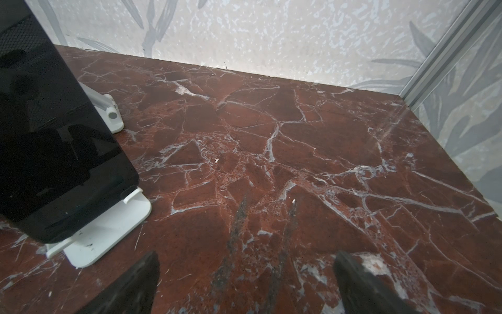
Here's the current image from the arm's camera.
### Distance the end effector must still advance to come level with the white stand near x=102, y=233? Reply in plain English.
About 4.4 centimetres along the axis.

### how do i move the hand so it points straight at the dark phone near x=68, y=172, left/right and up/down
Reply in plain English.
12.5 centimetres left and 2.4 centimetres up to line up with the dark phone near x=68, y=172.

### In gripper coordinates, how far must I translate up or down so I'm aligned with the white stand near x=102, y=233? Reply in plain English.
The up/down move of the end effector in its own frame that lines it up with the white stand near x=102, y=233 is 3.3 centimetres down.

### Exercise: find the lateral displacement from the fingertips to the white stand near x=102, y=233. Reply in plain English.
12.3 centimetres left or so.

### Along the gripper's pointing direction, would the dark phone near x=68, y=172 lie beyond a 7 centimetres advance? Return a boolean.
false

